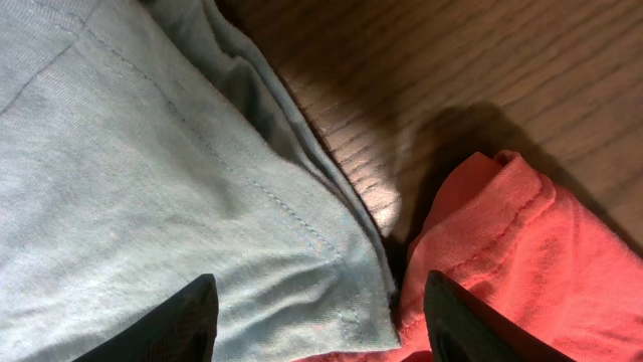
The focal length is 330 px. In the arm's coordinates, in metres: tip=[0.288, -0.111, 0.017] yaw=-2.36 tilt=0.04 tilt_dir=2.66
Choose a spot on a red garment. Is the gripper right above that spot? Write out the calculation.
Red garment: pixel (512, 237)
Going straight down, the gripper lands at: (317, 235)
Offset right in the image ≈ 0.060 m
Offset up in the image ≈ 0.014 m
Image right, in the arm's axes = (cos(yaw), sin(yaw)) = (cos(-2.36), sin(-2.36)) = (-0.710, -0.704)
Image up, in the arm's axes = (-sin(yaw), cos(yaw)) = (0.704, -0.710)
Move = offset right * image right + offset up * image up = 0.060 * (-0.710, -0.704) + 0.014 * (0.704, -0.710) = (-0.033, -0.052) m
Goal = tip + move = (0.288, -0.111) + (-0.033, -0.052) = (0.255, -0.163) m
Length of the move = sqrt((-0.033)^2 + (-0.052)^2) = 0.062 m
Lined up (within 0.02 m)? 0.062 >= 0.02, so no
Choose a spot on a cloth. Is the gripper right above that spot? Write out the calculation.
Cloth: pixel (173, 182)
Going straight down, the gripper lands at: (317, 235)
Offset right in the image ≈ -0.051 m
Offset up in the image ≈ 0.021 m
Image right, in the arm's axes = (cos(yaw), sin(yaw)) = (cos(-2.36), sin(-2.36)) = (-0.710, -0.704)
Image up, in the arm's axes = (-sin(yaw), cos(yaw)) = (0.704, -0.710)
Move = offset right * image right + offset up * image up = -0.051 * (-0.710, -0.704) + 0.021 * (0.704, -0.710) = (0.051, 0.021) m
Goal = tip + move = (0.288, -0.111) + (0.051, 0.021) = (0.339, -0.090) m
Length of the move = sqrt(0.051^2 + 0.021^2) = 0.055 m
Lined up (within 0.02 m)? 0.055 >= 0.02, so no
